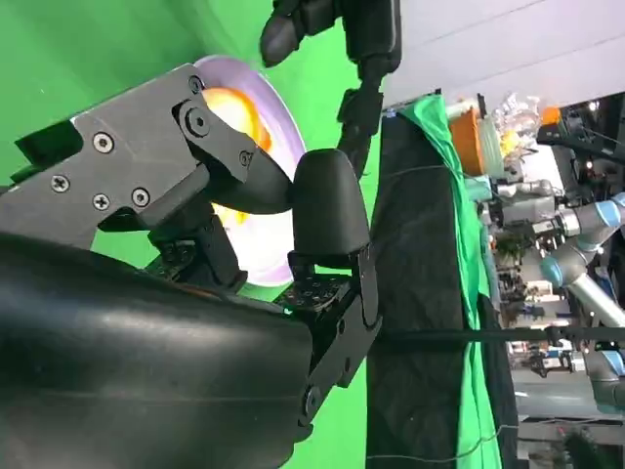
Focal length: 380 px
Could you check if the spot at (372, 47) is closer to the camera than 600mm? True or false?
True
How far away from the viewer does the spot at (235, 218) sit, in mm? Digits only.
300
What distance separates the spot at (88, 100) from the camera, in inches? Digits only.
8.7
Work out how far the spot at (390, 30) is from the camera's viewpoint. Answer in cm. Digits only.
26.3
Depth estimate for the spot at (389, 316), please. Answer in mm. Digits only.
1052
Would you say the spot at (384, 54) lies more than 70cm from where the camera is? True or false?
False
